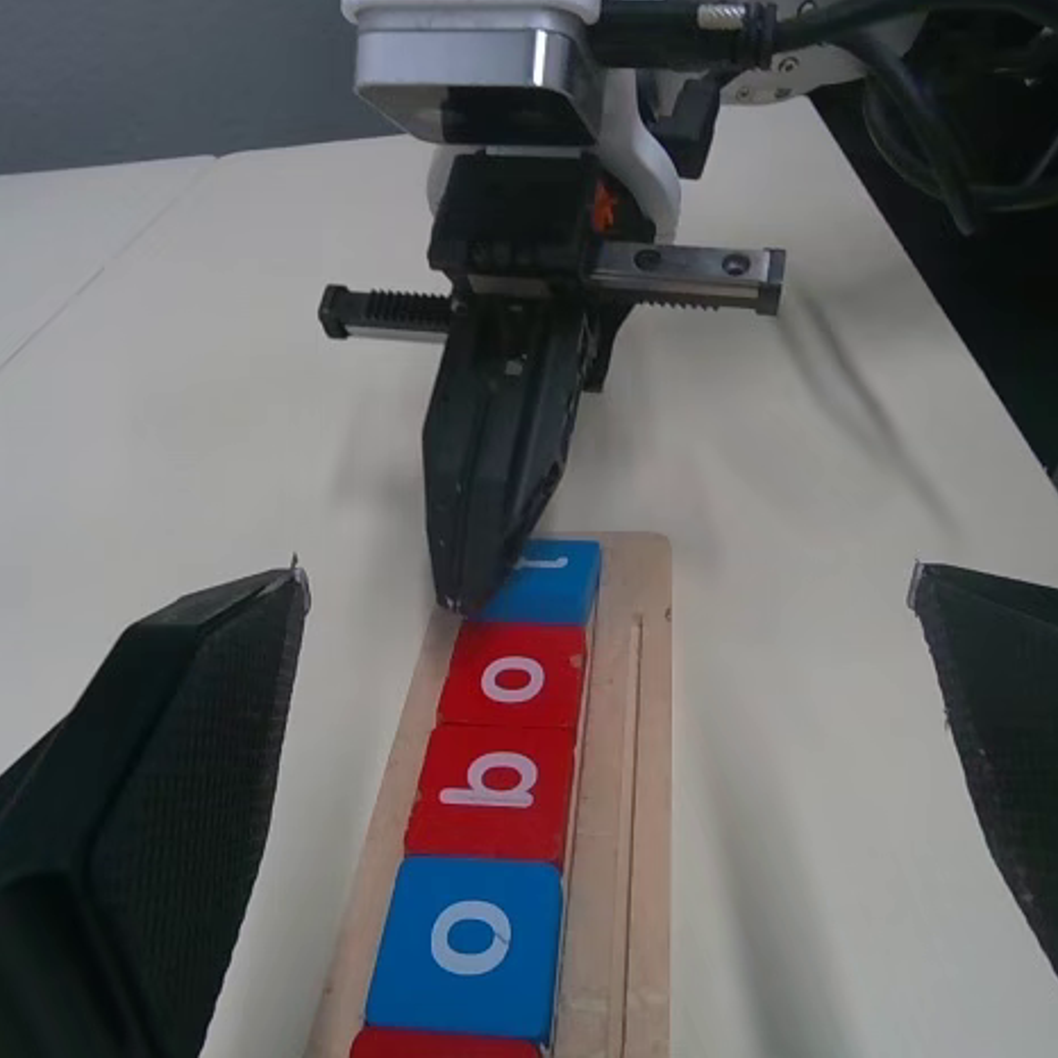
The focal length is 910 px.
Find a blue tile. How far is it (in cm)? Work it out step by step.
Location: (466, 966)
Edge pixels: (383, 937), (556, 955)
Size in pixels = √((556 − 383)² + (955 − 937)²) = 174 px
Physical size ≈ 3.0 cm
Distance from the camera = focal length × physical size ÷ size in pixels = 910 × 3.0 ÷ 174 = 15.7 cm
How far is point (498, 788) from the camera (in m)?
0.18
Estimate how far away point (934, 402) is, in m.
0.29
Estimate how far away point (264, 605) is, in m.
0.09
